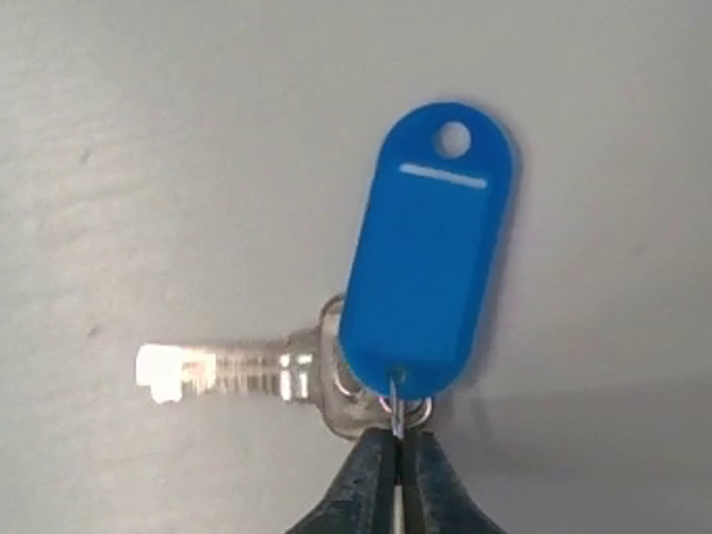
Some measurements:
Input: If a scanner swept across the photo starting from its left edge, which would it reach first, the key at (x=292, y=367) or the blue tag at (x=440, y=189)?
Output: the key
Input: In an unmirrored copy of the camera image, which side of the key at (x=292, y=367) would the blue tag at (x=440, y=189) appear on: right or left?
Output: right
